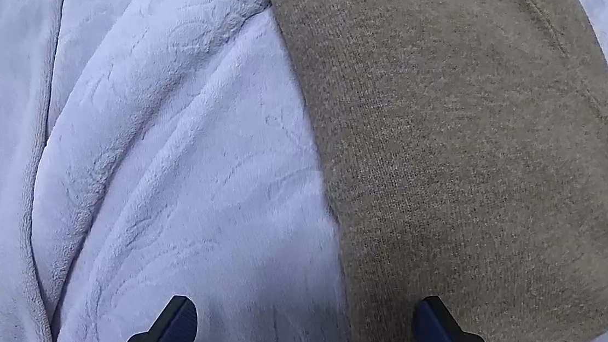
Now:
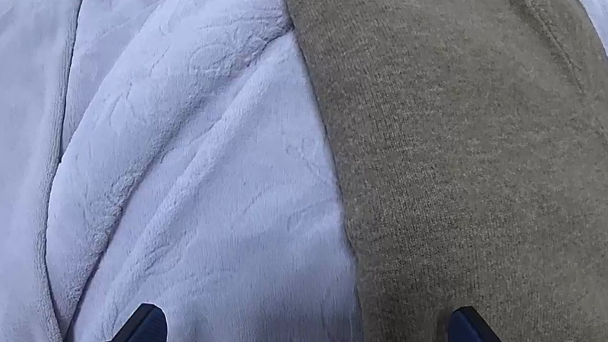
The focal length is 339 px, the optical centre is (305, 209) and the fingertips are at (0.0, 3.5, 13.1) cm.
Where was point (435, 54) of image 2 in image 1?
[409, 16]
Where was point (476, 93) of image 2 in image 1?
[452, 52]
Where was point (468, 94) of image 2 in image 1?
[444, 53]
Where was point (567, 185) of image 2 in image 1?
[553, 144]
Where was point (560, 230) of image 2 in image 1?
[549, 189]
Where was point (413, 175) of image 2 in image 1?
[389, 131]
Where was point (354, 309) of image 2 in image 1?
[338, 275]
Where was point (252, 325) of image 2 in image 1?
[234, 296]
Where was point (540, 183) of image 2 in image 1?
[524, 140]
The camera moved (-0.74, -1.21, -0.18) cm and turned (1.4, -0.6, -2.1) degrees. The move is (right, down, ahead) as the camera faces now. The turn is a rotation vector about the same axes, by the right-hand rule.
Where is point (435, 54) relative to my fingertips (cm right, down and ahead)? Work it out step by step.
Match in image 1: (409, 16)
Lens distortion: too large to triangulate
Depth ≈ 14.6 cm
Right of the camera ≈ 6.5 cm
Down from the camera ≈ -7.6 cm
Offset = (right, down, depth) - fingertips = (6.5, -7.6, 14.6) - (0.0, 3.5, 13.1) = (6.5, -11.1, 1.5) cm
Would the fingertips close on that exact spot? no
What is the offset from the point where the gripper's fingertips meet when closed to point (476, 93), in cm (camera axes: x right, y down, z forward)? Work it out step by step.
Match in image 1: (452, 52)
Lens distortion: too large to triangulate
Depth ≈ 14.6 cm
Right of the camera ≈ 8.5 cm
Down from the camera ≈ -5.8 cm
Offset = (right, down, depth) - fingertips = (8.5, -5.8, 14.6) - (0.0, 3.5, 13.1) = (8.5, -9.3, 1.5) cm
Would the fingertips close on that exact spot? no
